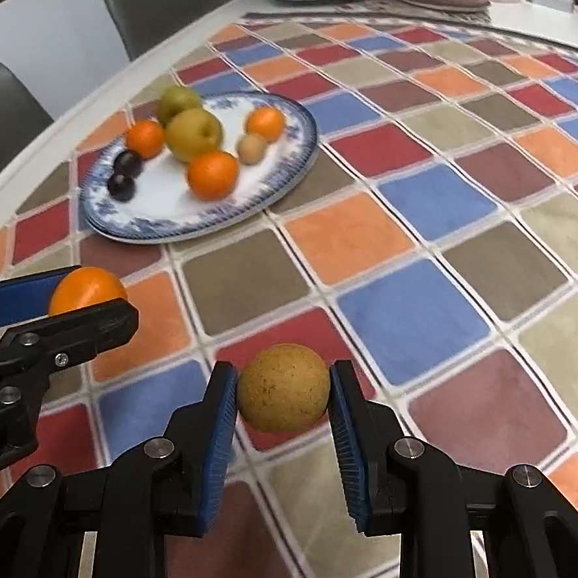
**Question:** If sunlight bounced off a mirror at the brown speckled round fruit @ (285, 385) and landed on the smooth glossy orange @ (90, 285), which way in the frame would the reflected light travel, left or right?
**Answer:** Left

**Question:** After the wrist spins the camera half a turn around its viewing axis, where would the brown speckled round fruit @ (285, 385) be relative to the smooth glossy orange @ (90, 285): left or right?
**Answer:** Left

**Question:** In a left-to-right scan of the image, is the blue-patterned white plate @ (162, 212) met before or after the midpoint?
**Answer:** Before

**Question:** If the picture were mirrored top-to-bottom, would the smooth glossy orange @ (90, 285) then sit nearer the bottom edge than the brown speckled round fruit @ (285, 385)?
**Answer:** Yes

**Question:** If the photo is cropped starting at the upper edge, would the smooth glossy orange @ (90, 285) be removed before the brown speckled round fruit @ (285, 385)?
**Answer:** Yes

